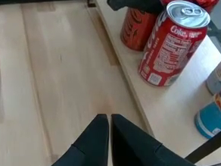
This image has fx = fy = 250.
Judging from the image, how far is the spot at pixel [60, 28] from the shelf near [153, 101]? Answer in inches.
9.8 inches

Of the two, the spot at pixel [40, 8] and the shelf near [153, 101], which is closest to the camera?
The shelf near [153, 101]

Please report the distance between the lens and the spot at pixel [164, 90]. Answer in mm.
402 millimeters

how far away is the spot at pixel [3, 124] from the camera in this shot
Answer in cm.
35.8 centimeters

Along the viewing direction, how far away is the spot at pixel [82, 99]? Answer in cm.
41.2 centimeters

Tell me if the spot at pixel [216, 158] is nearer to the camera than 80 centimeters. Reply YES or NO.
YES

